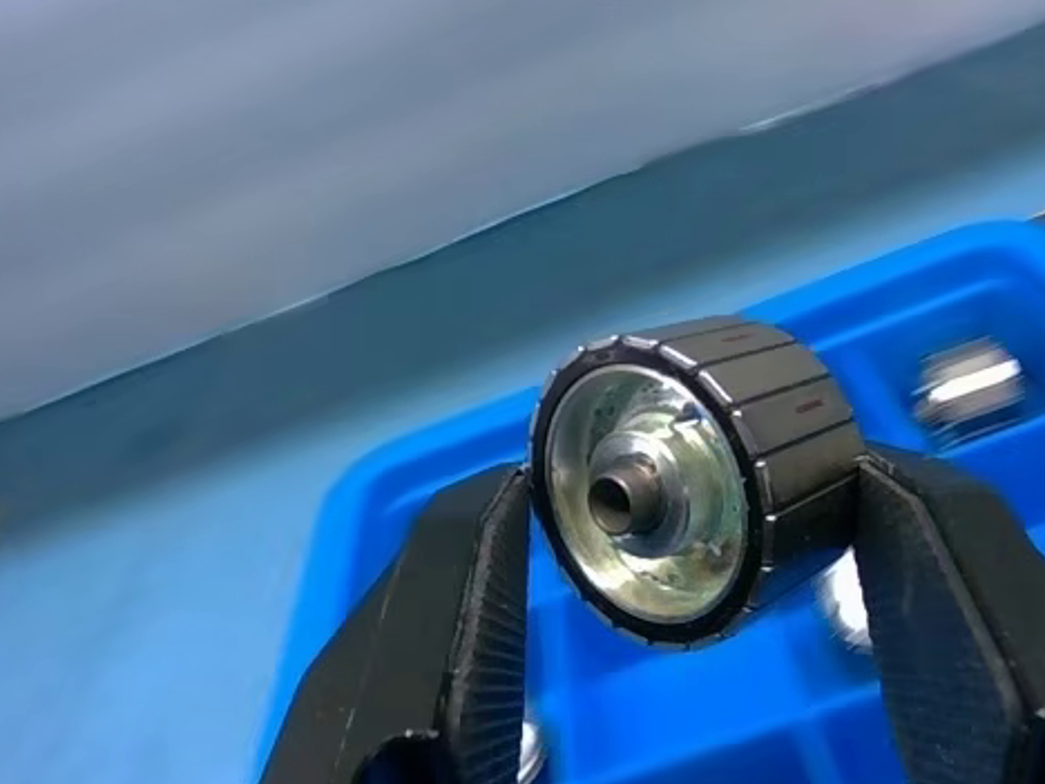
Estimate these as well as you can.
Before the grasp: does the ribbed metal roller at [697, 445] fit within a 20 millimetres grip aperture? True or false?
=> false
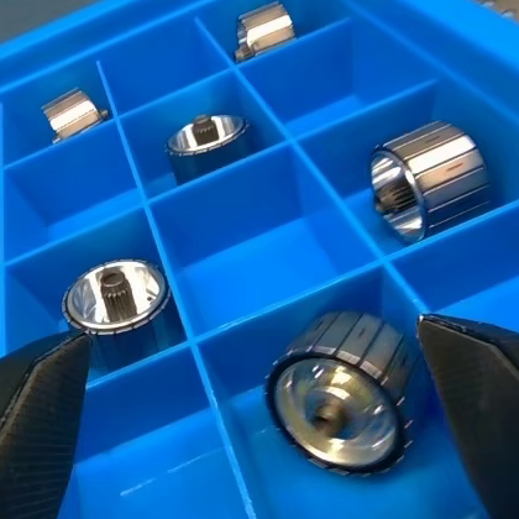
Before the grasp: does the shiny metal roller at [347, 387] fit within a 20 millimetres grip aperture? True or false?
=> false
